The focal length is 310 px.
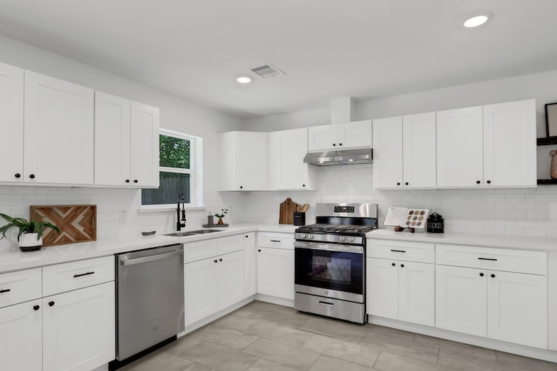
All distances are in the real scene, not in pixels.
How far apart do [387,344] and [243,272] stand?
1.79 m

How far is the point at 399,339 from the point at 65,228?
10.5ft

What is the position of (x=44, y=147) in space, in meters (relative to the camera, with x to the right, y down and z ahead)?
(-1.71, -0.27, 2.32)

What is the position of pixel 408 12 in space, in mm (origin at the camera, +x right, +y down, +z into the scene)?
(869, -1150, 2194)

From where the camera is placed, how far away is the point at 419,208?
3.70 meters

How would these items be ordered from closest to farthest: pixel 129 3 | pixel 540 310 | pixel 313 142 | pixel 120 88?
pixel 129 3 → pixel 540 310 → pixel 120 88 → pixel 313 142

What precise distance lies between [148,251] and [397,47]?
2.69 meters

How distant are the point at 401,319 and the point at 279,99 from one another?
9.48ft

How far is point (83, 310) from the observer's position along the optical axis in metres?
2.17

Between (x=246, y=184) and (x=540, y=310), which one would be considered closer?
(x=540, y=310)

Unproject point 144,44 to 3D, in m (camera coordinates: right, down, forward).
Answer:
(-1.08, -1.13, 2.61)

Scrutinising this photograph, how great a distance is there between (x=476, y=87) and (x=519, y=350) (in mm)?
2634

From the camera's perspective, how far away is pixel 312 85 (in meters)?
3.57

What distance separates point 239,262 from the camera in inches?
148

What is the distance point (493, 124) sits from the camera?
3106mm

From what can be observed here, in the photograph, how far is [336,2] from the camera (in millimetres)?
2089

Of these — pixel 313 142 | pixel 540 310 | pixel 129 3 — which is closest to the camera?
pixel 129 3

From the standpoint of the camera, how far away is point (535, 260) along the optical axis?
8.46 ft

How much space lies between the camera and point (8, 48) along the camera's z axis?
2471 millimetres

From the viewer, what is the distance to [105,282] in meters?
2.32

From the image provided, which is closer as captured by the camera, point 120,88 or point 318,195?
point 120,88

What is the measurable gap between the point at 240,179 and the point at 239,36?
2.15 m

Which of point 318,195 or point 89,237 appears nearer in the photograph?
point 89,237
